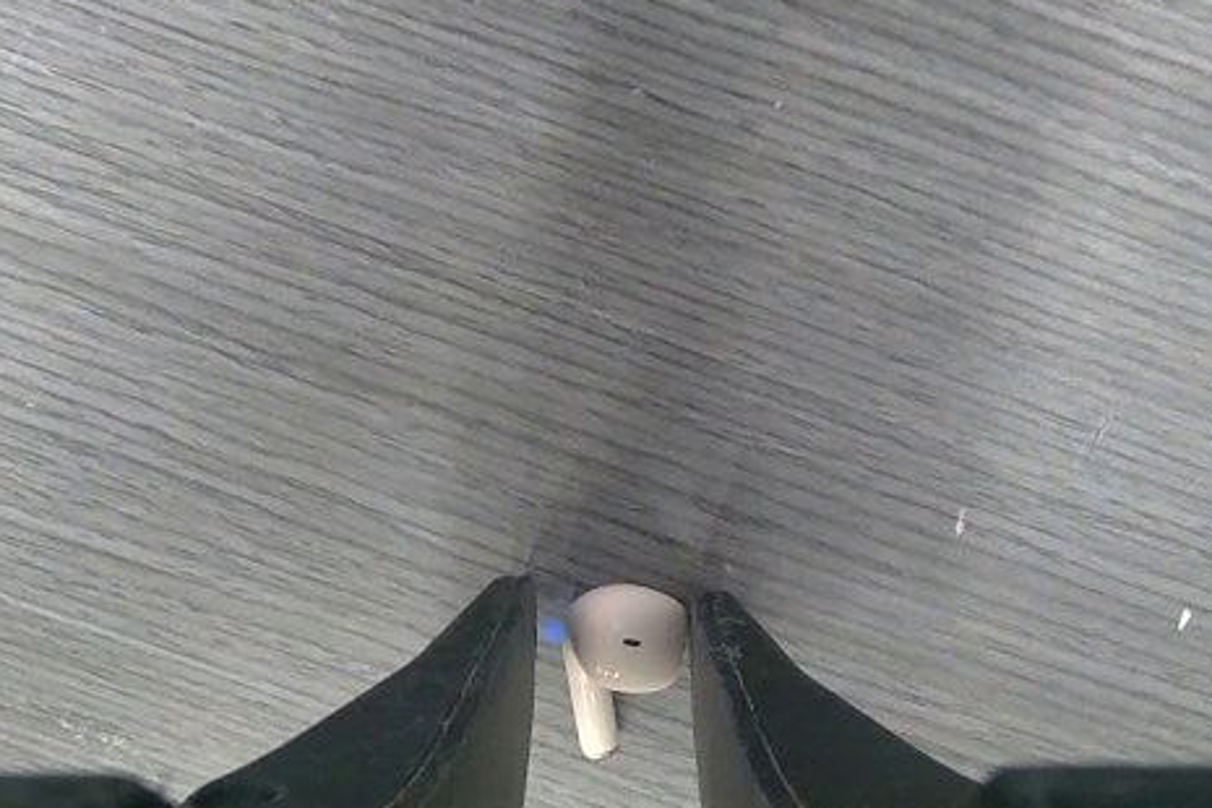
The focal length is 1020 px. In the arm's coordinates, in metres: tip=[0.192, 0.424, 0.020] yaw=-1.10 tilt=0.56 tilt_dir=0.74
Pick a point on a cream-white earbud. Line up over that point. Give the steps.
Cream-white earbud: at (626, 629)
Going straight down, the gripper lands at: (607, 614)
Error right in the image ~ 0.003 m
Error up in the image ~ -0.001 m
Image right, in the arm's axes = (cos(yaw), sin(yaw)) = (cos(-1.10), sin(-1.10)) = (0.454, -0.891)
Image up, in the arm's axes = (-sin(yaw), cos(yaw)) = (0.891, 0.454)
Move = error right * image right + error up * image up = 0.003 * (0.454, -0.891) + (-0.001) * (0.891, 0.454) = (0.000, -0.003) m
Target = tip + move = (0.192, 0.424) + (0.000, -0.003) = (0.192, 0.421) m
Distance to move = sqrt(0.000**2 + (-0.003)**2) = 0.003 m
Lined up before moving (within 0.02 m)? 0.003 < 0.02, so yes
